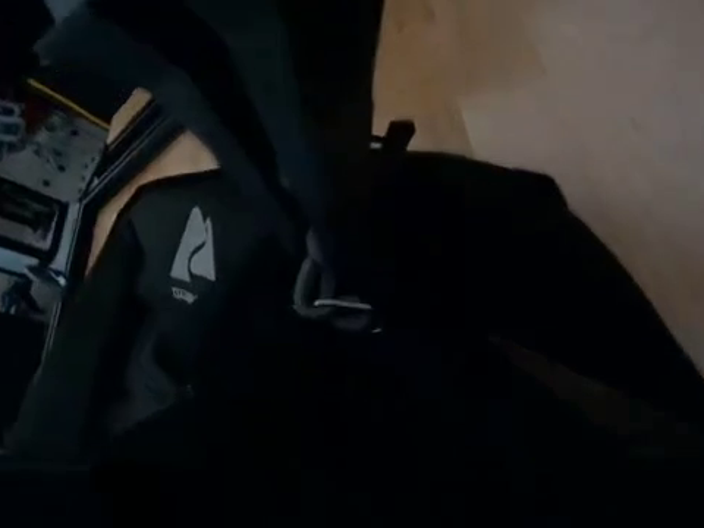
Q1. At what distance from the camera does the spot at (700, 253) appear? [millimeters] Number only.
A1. 174

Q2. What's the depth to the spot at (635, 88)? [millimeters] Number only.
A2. 210

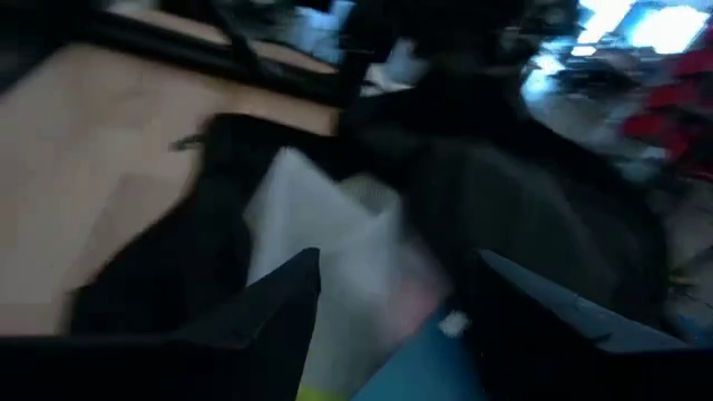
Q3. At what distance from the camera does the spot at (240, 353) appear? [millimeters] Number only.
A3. 53

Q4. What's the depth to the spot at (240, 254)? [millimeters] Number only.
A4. 298

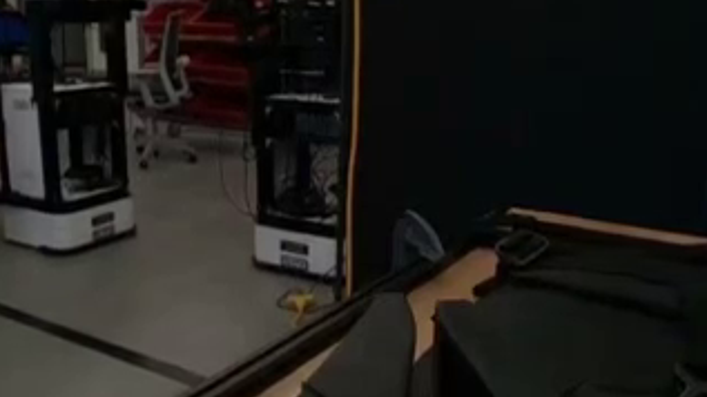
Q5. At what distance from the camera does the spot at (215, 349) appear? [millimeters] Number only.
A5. 2712

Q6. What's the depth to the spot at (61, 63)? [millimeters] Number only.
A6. 3662

